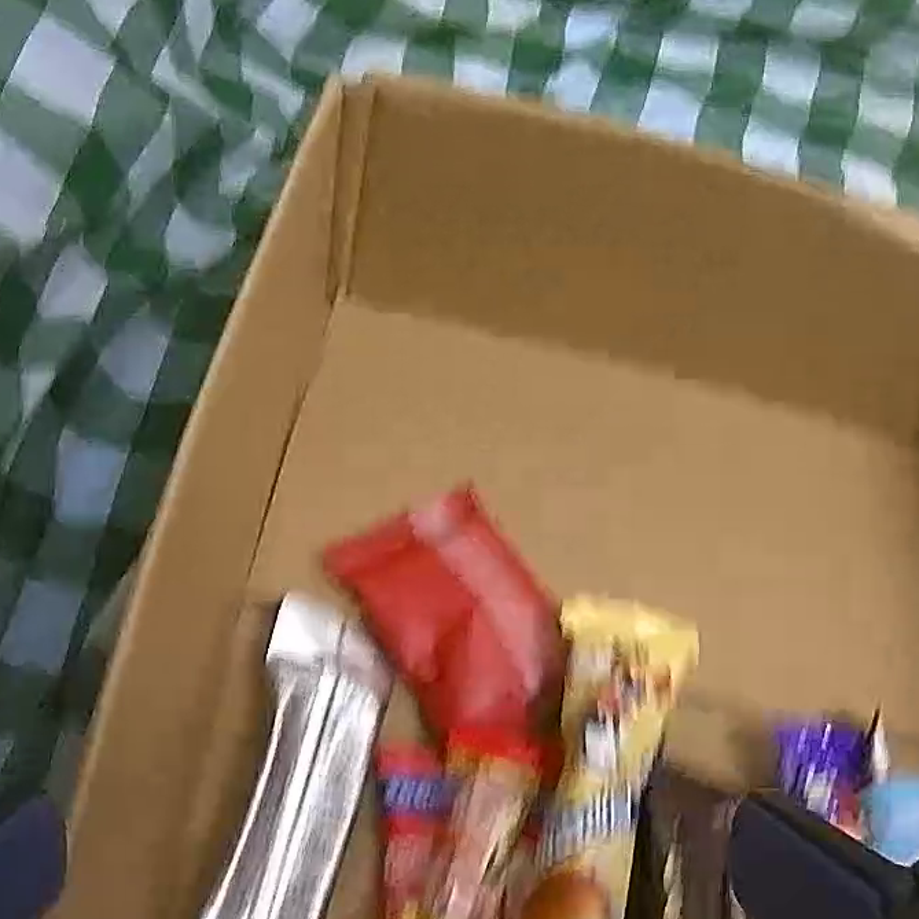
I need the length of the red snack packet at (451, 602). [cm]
around 7.6 centimeters
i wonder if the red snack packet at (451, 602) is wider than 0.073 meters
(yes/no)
no
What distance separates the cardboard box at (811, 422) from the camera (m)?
The depth is 0.375 meters.
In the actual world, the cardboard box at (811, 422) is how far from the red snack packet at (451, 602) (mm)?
About 176 millimeters.
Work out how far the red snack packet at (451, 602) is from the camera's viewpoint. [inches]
Around 11.8 inches.
